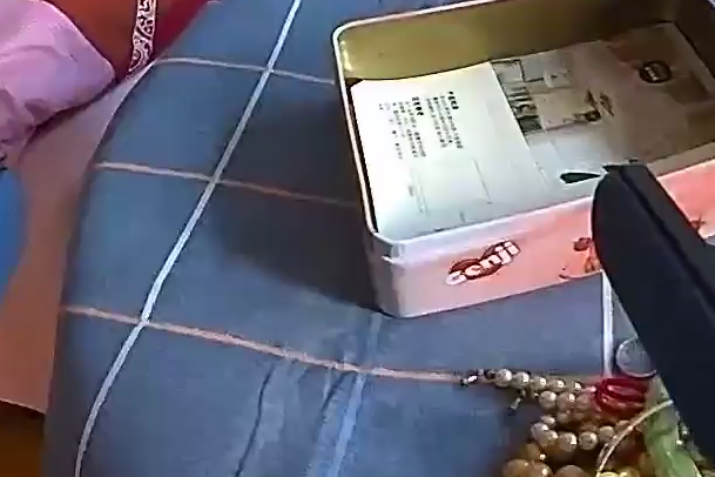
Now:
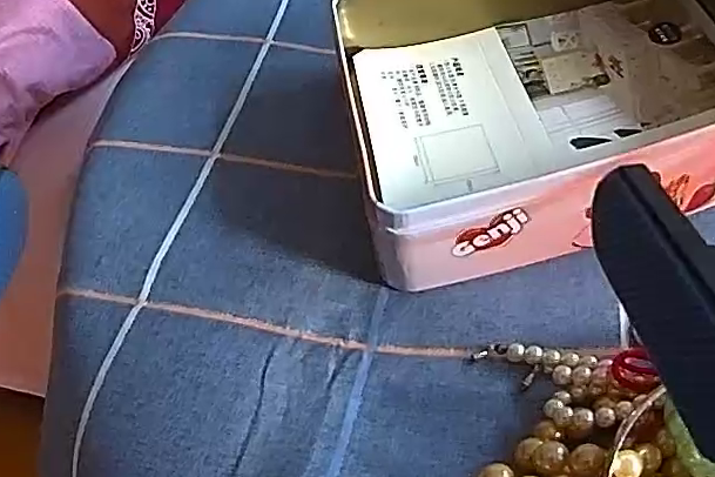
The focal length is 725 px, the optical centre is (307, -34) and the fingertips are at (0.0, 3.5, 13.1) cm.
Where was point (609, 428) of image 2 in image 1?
[591, 451]
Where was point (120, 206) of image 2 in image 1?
[122, 227]
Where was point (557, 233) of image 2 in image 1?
[546, 264]
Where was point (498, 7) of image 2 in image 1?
[493, 43]
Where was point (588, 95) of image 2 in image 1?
[579, 131]
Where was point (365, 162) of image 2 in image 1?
[362, 191]
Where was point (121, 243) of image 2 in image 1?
[123, 264]
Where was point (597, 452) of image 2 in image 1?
[579, 474]
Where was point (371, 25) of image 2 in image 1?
[370, 57]
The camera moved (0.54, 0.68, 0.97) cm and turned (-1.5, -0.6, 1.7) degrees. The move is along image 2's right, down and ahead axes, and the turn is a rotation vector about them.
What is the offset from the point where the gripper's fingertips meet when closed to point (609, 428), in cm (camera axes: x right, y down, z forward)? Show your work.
In image 1: (591, 451)
Lens distortion: too large to triangulate
Estimated depth ≈ 17.5 cm
Right of the camera ≈ 9.3 cm
Down from the camera ≈ 14.2 cm
Offset = (right, down, depth) − fingertips = (9.3, 14.2, 17.5) − (0.0, 3.5, 13.1) = (9.3, 10.7, 4.4) cm
If I closed now, would that point be between the fingertips? no
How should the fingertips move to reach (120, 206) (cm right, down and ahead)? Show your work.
In image 1: (122, 227)
Lens distortion: large, but it mostly cancels out here
Corrected for the turn = (122, 227) rotated by (1.5, 0.6, -1.7) degrees = (139, 210)
Disparity in x = 139 − 120 = 19 px
Pixels from centre = 139 − 307 = -168 px
Depth = (focal length × move right − pixels from centre × move ahead) ÷ disparity = (725 × 0.54 − (-168) × 0.97) ÷ 19 = (391.5 − (-162.96)) ÷ 19 = 554.46 ÷ 19 = 29.2 cm
Right of the camera ≈ -8.0 cm
Down from the camera ≈ 10.3 cm
Offset = (right, down, depth) − fingertips = (-8.0, 10.3, 29.2) − (0.0, 3.5, 13.1) = (-8.0, 6.8, 16.1) cm
If I closed now, would that point be between the fingertips? no
